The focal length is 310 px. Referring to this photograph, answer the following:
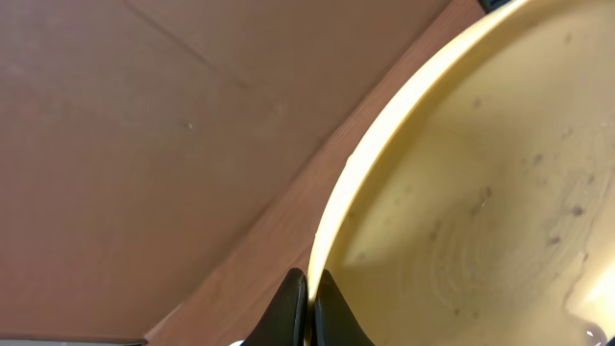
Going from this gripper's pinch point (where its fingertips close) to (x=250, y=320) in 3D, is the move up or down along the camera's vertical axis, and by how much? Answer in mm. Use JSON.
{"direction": "down", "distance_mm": 214}

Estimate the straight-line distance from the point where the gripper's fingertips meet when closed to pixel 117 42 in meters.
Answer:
0.42

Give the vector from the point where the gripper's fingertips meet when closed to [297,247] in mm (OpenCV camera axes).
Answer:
(-19, 87, 421)

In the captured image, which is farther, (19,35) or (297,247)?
(297,247)

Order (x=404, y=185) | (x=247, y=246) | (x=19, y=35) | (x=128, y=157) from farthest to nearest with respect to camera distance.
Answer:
(x=247, y=246) > (x=128, y=157) > (x=19, y=35) > (x=404, y=185)

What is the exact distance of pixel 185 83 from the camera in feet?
1.43

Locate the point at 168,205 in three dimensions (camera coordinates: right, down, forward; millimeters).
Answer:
(-251, 55, 554)

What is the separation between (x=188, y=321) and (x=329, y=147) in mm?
495

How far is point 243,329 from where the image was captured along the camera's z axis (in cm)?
53.0

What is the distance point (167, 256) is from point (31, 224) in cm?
22.7

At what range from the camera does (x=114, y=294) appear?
0.65m

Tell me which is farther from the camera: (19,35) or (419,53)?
(419,53)

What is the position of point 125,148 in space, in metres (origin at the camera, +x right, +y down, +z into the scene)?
(-0.275, -0.038, 0.462)

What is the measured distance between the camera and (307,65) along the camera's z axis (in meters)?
0.48

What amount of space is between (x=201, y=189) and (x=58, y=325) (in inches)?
17.91

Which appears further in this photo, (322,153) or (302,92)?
(322,153)

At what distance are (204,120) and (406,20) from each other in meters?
0.35

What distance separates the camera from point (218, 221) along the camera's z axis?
614mm

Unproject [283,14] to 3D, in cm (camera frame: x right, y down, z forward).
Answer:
(-3.5, -21.9, 42.8)

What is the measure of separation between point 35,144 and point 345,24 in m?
0.47

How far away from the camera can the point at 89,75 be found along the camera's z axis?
390 millimetres

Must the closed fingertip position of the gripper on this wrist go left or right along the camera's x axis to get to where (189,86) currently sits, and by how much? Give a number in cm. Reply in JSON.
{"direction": "left", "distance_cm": 16.9}

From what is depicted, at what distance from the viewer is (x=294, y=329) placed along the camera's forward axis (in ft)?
0.20

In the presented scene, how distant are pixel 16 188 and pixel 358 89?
0.54m

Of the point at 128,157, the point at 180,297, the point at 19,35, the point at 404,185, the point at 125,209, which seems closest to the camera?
the point at 404,185

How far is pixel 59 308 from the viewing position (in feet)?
2.04

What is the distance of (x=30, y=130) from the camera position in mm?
404
